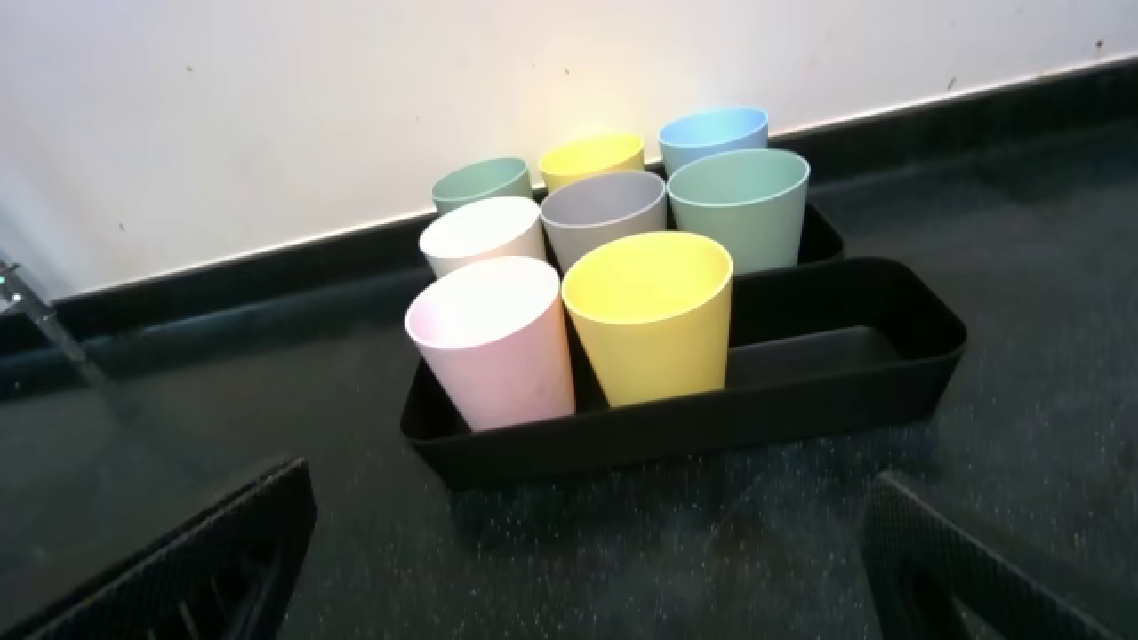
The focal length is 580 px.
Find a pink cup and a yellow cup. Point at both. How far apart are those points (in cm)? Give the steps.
Pink cup: pixel (484, 317), depth: about 30.4 cm
Yellow cup: pixel (646, 287), depth: about 30.0 cm
Gap across the image: about 8.6 cm
Depth gap = 30.4 - 30.0 = 0.4 cm
Distance = sqrt(gap across the image^2 + depth gap^2) = sqrt(8.6^2 + 0.4^2) = 8.6 cm
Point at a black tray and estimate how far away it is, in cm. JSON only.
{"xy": [847, 336], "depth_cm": 31.6}
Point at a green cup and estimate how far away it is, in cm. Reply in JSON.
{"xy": [488, 176], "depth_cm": 44.7}
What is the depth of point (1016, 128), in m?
0.458
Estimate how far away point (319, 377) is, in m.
0.410
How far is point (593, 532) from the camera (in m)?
0.254
